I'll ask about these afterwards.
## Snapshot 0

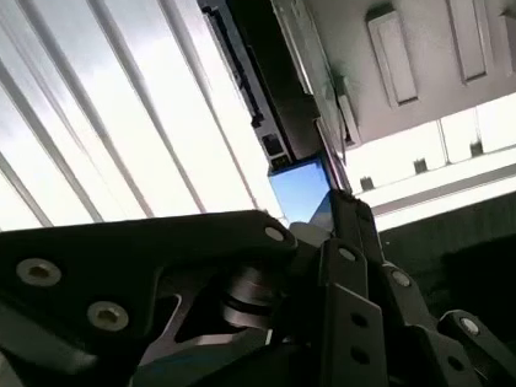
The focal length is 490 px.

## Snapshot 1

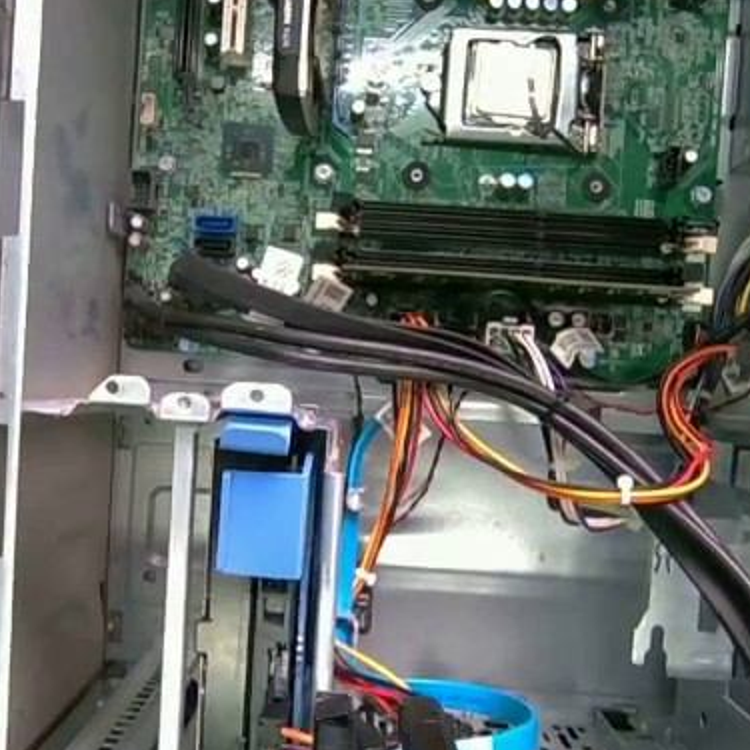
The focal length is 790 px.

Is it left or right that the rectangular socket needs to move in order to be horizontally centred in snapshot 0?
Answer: Left
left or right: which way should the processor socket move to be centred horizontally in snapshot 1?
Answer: Left
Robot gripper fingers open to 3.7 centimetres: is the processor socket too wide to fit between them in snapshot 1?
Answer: Yep
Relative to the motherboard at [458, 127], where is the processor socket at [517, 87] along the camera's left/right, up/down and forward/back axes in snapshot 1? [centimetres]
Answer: Right by 2.3 centimetres, up by 1.6 centimetres, back by 0.3 centimetres
